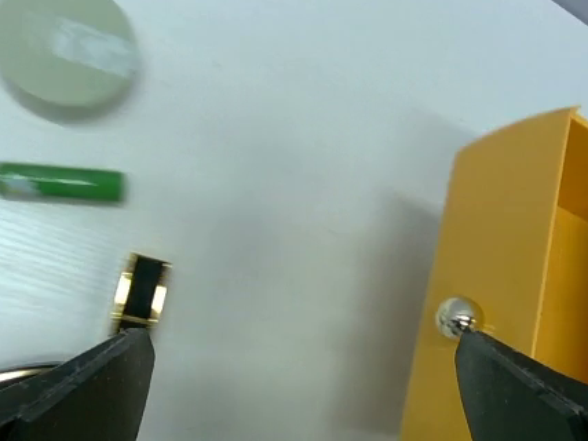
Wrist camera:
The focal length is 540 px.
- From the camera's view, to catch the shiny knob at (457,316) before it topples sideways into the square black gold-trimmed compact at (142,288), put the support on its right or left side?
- Left
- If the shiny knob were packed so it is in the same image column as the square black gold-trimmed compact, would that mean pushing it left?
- Yes
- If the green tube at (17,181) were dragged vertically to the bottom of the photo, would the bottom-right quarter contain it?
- No
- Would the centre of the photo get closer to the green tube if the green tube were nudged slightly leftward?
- No
